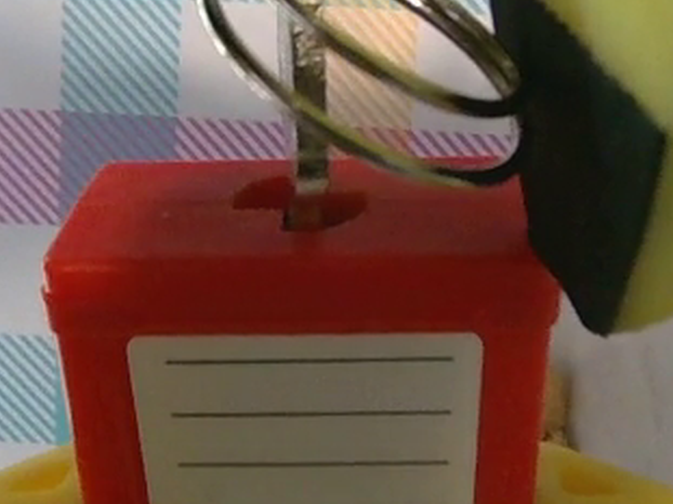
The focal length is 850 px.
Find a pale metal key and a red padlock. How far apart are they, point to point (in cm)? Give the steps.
Pale metal key: at (306, 63), depth ~ 6.6 cm
Red padlock: at (306, 407), depth ~ 6.2 cm
Difference in the image plane ~ 2.6 cm
Depth difference = 6.6 - 6.2 = 0.4 cm
Straight-line distance = sqrt(difference in the image plane**2 + depth difference**2) = sqrt(2.6**2 + 0.4**2) = 2.6 cm
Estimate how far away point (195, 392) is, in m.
0.063
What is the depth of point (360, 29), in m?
0.629
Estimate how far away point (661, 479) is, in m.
0.360
